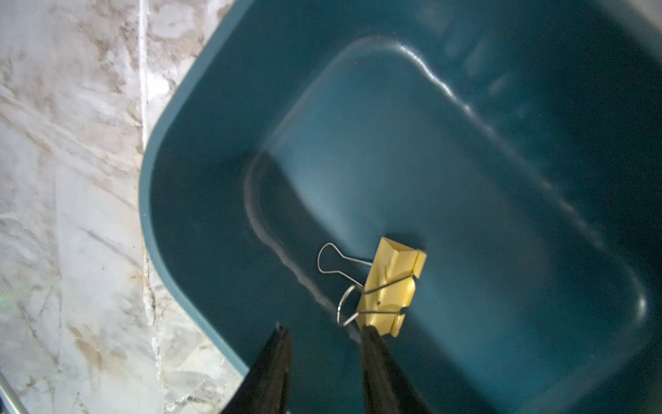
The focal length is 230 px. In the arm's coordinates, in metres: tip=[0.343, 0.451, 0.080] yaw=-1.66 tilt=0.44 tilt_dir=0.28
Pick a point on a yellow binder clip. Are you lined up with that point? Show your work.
Yellow binder clip: pixel (387, 292)
Where the gripper would land: (342, 286)
Error right in the picture ≈ 0.027 m
Error up in the picture ≈ 0.002 m
Picture right, in the arm's axes = (cos(yaw), sin(yaw)) = (cos(-1.66), sin(-1.66)) = (-0.089, -0.996)
Picture up, in the arm's axes = (-sin(yaw), cos(yaw)) = (0.996, -0.089)
Move = error right · picture right + error up · picture up = 0.027 · (-0.089, -0.996) + 0.002 · (0.996, -0.089) = (0.000, -0.027) m
Target = tip + move = (0.343, 0.451) + (0.000, -0.027) = (0.343, 0.424) m
Length of the move = √(0.000² + (-0.027)²) = 0.027 m
Lined up (within 0.02 m)? 0.027 ≥ 0.02, so no
